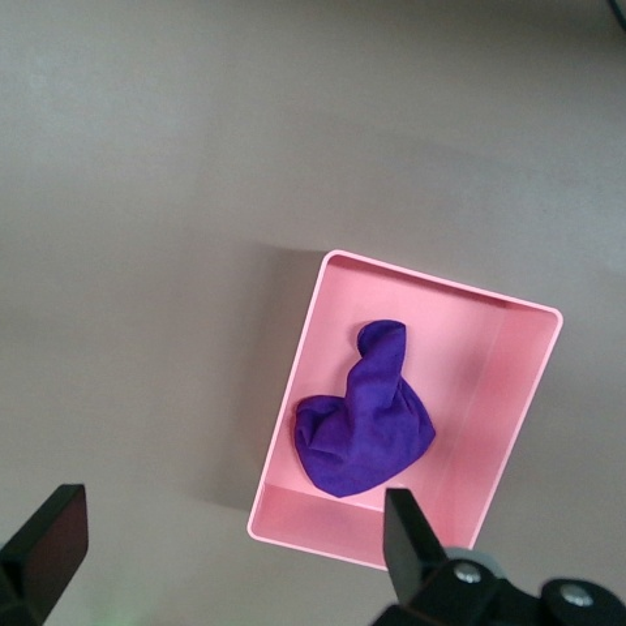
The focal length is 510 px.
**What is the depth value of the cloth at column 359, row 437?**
Maybe 578 mm.

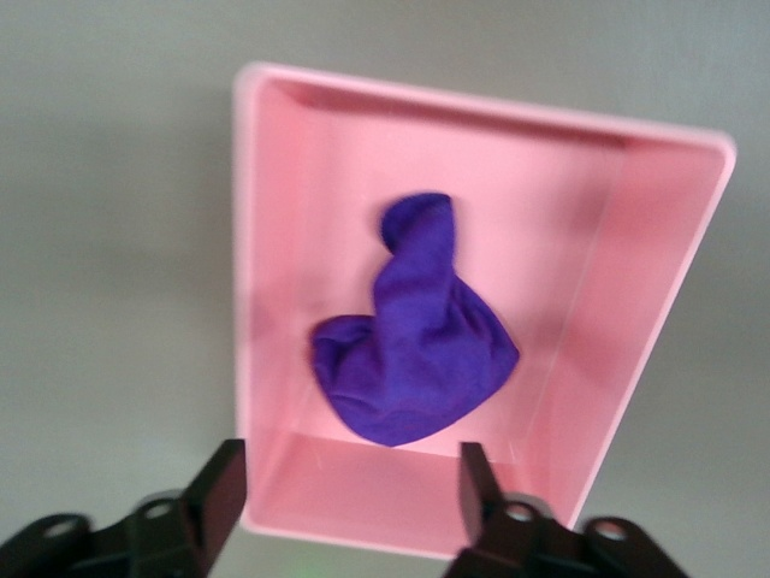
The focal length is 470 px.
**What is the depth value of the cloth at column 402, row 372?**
Maybe 355 mm.

